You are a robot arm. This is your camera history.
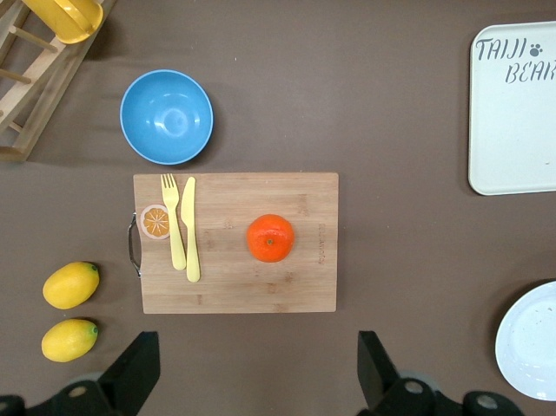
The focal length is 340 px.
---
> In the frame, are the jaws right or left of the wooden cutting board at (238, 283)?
right
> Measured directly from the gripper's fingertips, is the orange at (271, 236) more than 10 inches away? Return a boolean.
true
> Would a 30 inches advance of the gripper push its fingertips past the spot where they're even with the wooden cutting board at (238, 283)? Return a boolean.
true
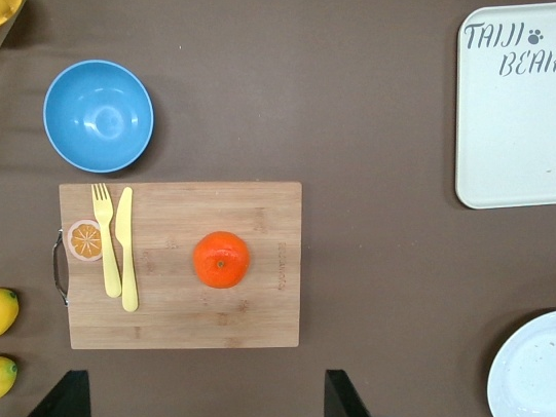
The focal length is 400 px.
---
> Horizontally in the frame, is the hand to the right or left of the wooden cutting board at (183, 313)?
right
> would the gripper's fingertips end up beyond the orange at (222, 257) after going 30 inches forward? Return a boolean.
true
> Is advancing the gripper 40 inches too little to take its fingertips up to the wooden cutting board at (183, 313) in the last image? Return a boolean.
false
